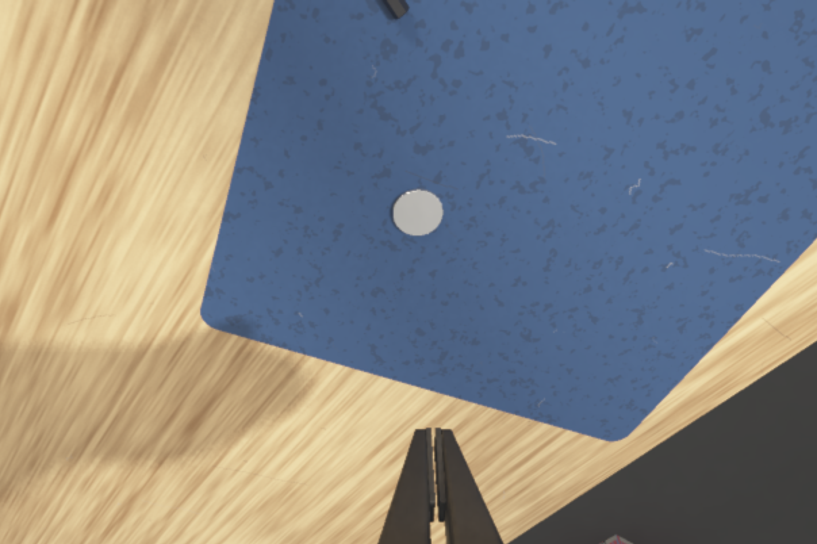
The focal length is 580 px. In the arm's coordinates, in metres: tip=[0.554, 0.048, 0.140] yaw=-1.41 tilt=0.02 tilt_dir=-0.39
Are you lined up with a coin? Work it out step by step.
Coin: pixel (417, 211)
Going straight down, the gripper lands at: (417, 245)
Gap right in the image: about 0.000 m
Gap up in the image: about 0.016 m
Image right, in the arm's axes = (cos(yaw), sin(yaw)) = (cos(-1.41), sin(-1.41)) = (0.160, -0.987)
Image up, in the arm's axes = (-sin(yaw), cos(yaw)) = (0.987, 0.160)
Move = gap right * image right + gap up * image up = 0.000 * (0.160, -0.987) + 0.016 * (0.987, 0.160) = (0.016, 0.003) m
Goal = tip + move = (0.554, 0.048) + (0.016, 0.003) = (0.570, 0.051) m
Distance to move = sqrt(0.016^2 + 0.003^2) = 0.016 m
Lined up (within 0.02 m)? 0.016 < 0.02, so yes
